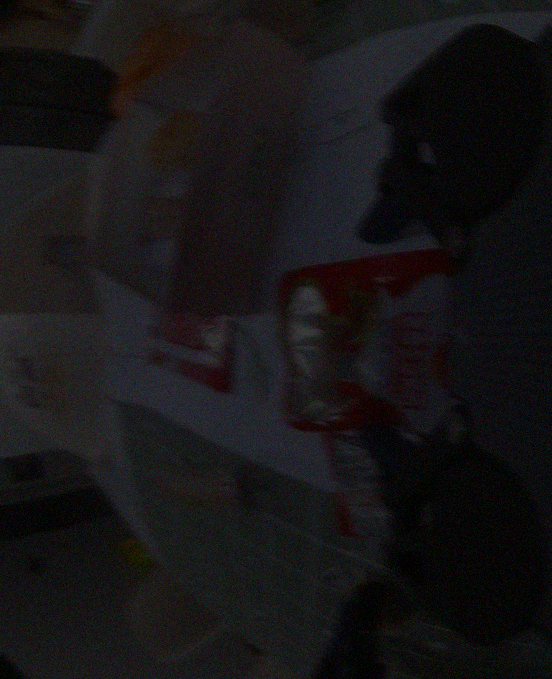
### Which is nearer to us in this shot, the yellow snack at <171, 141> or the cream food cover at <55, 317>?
The yellow snack, I think.

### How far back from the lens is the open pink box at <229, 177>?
It's roughly 165 mm from the lens.

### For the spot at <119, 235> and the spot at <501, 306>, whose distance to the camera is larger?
The spot at <119, 235> is the farther one.

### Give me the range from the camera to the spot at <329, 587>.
That's 190 mm.

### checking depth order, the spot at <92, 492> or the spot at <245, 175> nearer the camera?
The spot at <245, 175> is closer to the camera.

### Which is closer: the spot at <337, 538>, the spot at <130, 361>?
The spot at <337, 538>, by the look of it.

